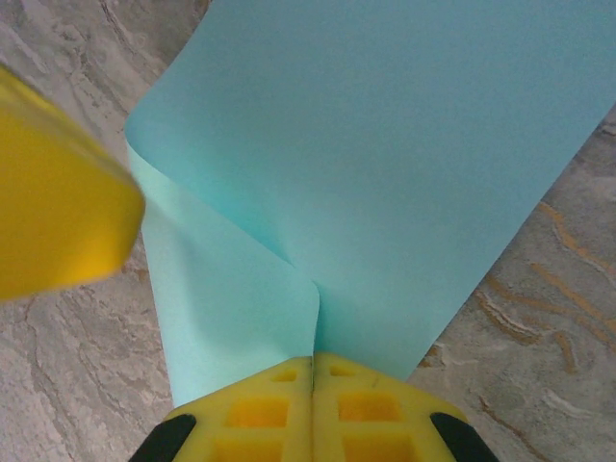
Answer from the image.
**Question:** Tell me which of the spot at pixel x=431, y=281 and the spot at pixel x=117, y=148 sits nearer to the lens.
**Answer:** the spot at pixel x=431, y=281

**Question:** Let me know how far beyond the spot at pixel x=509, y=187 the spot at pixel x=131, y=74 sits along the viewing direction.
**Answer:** around 3.7 cm

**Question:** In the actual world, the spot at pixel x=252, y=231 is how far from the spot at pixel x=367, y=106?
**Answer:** around 4.3 cm

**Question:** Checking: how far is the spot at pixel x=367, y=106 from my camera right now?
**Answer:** around 9.0 cm

